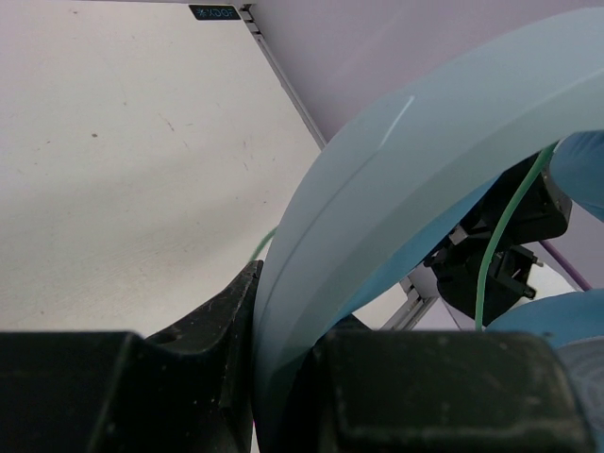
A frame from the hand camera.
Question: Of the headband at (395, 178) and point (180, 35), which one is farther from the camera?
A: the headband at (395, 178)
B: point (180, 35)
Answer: B

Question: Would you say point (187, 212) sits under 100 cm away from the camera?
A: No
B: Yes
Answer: B

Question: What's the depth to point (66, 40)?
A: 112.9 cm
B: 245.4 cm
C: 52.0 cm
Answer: C

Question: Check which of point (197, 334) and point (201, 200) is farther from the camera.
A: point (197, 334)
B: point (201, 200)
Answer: B

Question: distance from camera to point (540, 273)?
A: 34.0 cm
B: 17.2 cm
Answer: A

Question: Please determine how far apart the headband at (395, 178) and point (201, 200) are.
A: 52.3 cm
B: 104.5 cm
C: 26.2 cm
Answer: A

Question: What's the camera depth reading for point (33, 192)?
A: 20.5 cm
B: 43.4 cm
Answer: B

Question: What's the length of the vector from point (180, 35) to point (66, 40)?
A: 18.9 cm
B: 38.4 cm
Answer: A

